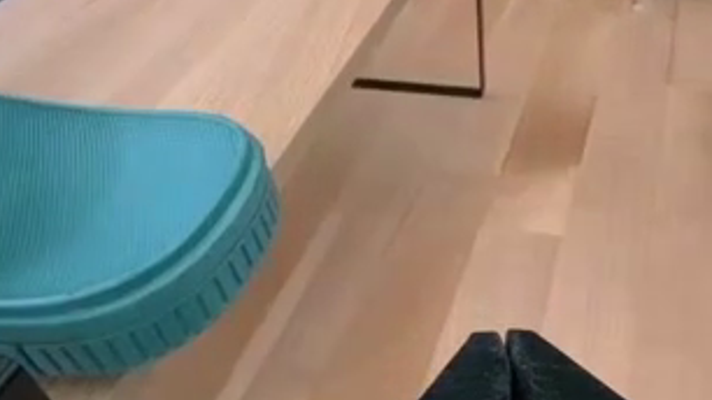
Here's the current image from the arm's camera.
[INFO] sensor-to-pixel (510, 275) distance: 15.6 inches
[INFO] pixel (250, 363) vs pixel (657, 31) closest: pixel (250, 363)
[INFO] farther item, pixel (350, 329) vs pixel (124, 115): pixel (350, 329)
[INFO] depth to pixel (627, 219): 16.5 inches
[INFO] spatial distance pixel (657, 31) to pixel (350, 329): 14.6 inches
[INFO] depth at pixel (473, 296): 15.3 inches
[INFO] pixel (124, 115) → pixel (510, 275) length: 9.1 inches
